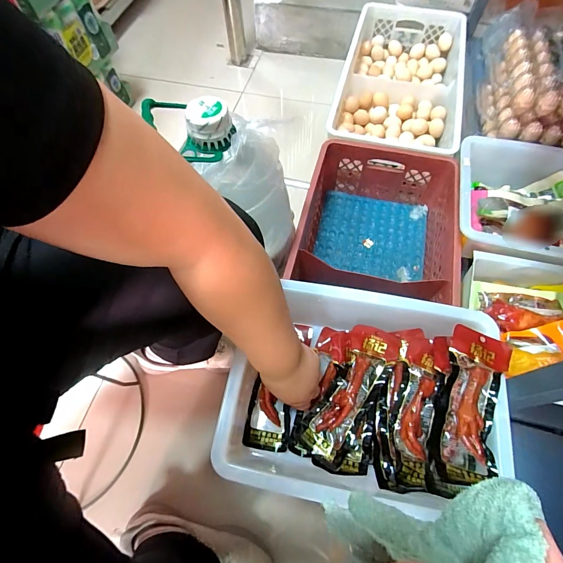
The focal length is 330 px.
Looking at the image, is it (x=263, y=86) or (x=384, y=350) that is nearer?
(x=384, y=350)

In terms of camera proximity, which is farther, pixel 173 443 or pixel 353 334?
pixel 173 443

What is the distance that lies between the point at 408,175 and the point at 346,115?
32.5 centimetres

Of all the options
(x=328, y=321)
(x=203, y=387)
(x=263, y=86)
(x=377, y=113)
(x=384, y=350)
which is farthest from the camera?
(x=263, y=86)

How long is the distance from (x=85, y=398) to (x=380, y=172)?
95.8 cm

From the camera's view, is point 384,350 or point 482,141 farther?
point 482,141

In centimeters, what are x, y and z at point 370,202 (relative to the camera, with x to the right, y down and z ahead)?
(25.5, -22.6, 94.7)

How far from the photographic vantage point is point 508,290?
1.936 ft

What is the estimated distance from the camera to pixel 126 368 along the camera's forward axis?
923mm

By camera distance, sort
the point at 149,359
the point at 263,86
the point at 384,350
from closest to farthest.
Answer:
the point at 384,350, the point at 149,359, the point at 263,86

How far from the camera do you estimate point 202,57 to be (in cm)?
147.1

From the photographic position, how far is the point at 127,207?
0.20 meters

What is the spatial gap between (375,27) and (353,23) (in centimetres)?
8.7

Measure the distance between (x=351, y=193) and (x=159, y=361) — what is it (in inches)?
26.86

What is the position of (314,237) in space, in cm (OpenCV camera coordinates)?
(9.2, -12.5, 93.0)

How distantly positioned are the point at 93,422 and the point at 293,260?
58.0 cm

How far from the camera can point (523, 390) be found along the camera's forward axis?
396 mm

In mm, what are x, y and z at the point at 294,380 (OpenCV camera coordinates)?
(16, 125, 415)

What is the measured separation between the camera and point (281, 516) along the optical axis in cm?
63.9

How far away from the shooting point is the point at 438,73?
3.691 feet

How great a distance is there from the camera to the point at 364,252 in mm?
869

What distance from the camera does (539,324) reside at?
551 millimetres

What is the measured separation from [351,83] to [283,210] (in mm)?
695
